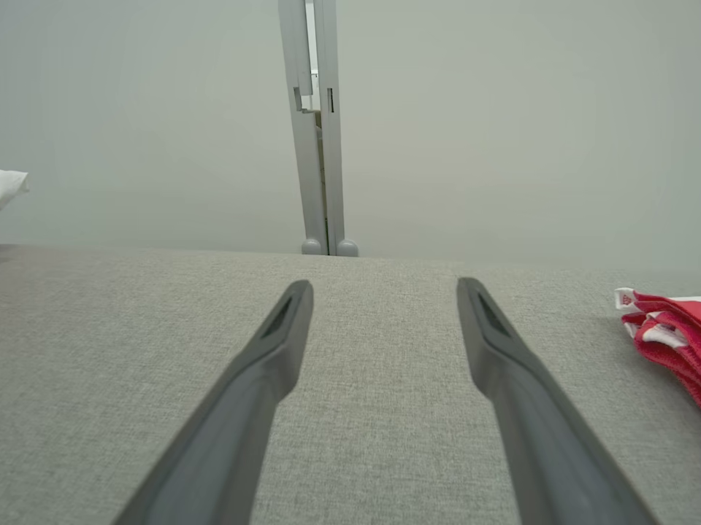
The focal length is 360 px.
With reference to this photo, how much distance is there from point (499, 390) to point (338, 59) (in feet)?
1.867

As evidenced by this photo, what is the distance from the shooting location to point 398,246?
0.674 metres

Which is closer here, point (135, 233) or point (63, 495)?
point (63, 495)

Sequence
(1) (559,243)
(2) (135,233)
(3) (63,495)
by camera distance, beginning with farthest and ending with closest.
1. (2) (135,233)
2. (1) (559,243)
3. (3) (63,495)

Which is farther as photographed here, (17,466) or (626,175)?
(626,175)

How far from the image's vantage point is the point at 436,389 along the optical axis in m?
0.215

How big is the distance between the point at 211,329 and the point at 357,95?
435 mm

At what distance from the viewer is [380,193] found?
0.629 m

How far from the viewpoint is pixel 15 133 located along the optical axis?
686 mm

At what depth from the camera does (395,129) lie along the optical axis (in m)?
0.569

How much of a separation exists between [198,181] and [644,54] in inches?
28.68

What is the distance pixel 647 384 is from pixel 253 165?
61.0 centimetres

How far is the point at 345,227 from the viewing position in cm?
67.3

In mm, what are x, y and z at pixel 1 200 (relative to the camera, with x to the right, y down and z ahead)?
(-412, -73, 433)

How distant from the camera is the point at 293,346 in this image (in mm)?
87

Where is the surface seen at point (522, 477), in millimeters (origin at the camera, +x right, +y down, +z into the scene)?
(31, 39, 62)

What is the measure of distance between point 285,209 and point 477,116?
364 mm

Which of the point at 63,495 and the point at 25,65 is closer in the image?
the point at 63,495

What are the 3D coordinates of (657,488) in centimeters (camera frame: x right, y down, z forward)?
(14.8, 11.0, 15.9)

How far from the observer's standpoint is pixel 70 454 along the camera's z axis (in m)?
0.188

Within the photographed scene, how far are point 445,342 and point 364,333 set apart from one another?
0.058m

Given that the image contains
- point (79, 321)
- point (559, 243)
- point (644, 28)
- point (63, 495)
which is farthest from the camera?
point (559, 243)

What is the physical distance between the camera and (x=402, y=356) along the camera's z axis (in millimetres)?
239
